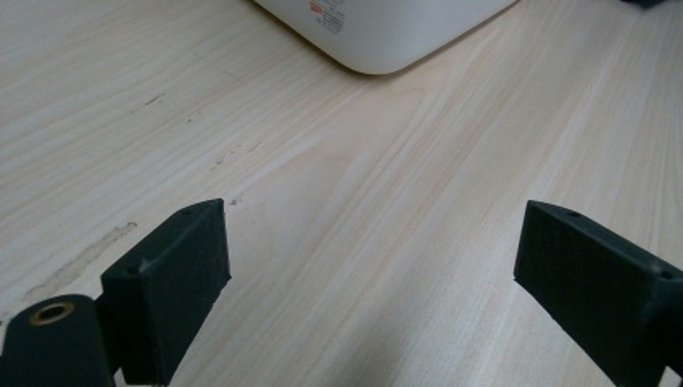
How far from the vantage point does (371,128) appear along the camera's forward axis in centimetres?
20.3

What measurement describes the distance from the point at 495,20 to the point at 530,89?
0.087 m

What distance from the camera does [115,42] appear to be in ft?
0.712

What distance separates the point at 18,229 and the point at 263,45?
0.166 m

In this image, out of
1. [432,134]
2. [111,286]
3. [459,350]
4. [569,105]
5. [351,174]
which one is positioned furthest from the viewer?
[569,105]

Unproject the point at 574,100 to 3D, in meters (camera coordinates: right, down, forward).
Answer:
(0.164, -0.065, 0.242)

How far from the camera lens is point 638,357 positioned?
63 millimetres

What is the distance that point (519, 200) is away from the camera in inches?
7.34

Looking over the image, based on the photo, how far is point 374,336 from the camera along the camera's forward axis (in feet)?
0.456

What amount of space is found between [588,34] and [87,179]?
381 mm

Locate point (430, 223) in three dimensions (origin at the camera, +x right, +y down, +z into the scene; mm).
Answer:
(45, 15, 172)

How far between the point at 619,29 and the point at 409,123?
252 millimetres

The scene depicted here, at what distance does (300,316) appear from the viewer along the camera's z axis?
0.140 m

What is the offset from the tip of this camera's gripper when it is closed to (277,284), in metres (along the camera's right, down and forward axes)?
(-0.037, 0.032, 0.033)

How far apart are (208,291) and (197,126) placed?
0.415ft

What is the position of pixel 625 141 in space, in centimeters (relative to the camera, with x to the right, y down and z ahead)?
(18.6, -3.4, 22.5)

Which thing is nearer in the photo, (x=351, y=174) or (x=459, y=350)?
(x=459, y=350)

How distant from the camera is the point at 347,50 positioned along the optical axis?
20.7 centimetres

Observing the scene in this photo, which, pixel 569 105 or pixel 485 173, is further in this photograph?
pixel 569 105

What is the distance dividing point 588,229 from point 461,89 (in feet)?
0.588

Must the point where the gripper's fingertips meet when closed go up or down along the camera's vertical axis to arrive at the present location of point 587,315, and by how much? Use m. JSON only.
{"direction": "down", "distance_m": 0.019}

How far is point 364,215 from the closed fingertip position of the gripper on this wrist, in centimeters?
5.7

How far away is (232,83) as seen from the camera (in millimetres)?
209

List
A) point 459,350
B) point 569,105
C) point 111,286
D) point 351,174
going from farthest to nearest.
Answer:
point 569,105 > point 351,174 > point 459,350 > point 111,286

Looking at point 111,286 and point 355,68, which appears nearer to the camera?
point 111,286

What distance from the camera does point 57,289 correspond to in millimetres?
133

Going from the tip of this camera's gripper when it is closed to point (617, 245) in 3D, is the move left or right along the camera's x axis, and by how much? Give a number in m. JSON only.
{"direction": "right", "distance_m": 0.044}
